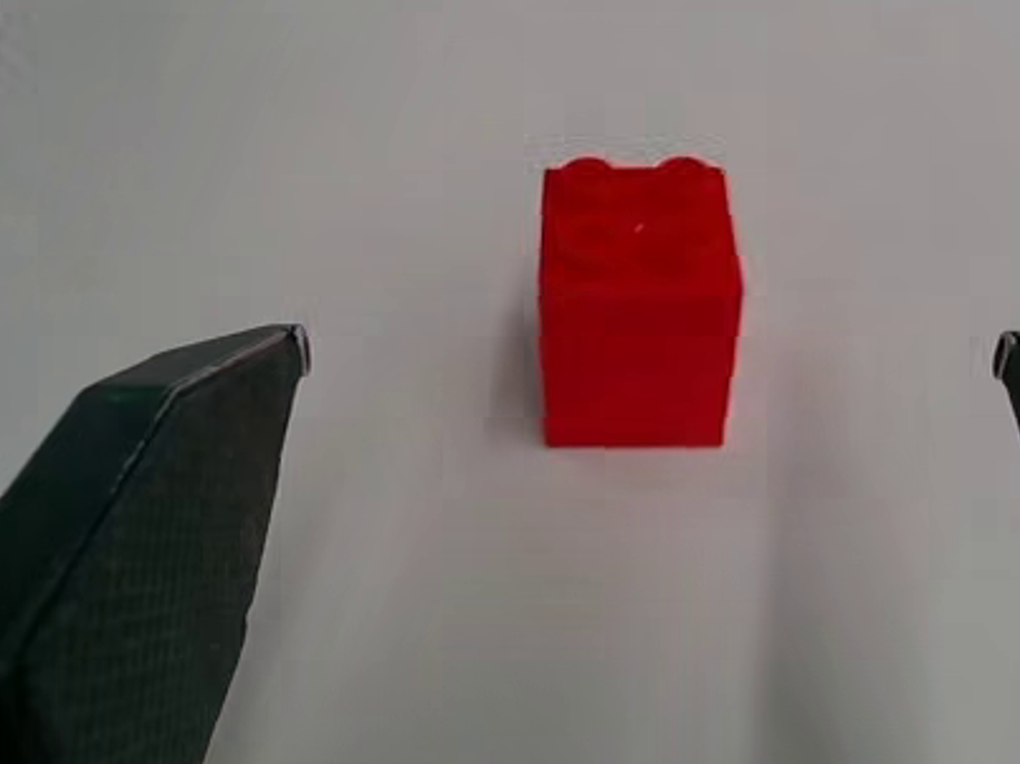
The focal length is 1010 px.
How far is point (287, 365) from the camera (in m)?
0.097
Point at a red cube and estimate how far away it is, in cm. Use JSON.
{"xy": [636, 299], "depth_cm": 14.4}
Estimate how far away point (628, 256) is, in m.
0.149
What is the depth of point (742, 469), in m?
0.163
